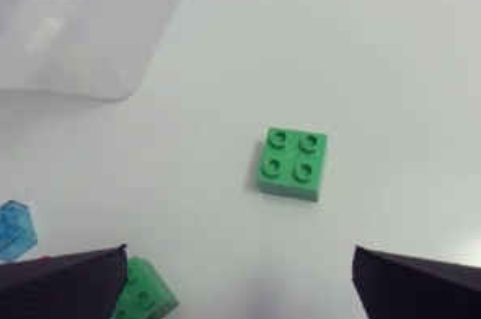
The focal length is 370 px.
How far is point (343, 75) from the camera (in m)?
0.222
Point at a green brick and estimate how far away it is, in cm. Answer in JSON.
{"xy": [294, 160], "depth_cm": 18.7}
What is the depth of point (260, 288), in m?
0.184
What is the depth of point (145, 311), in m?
0.172
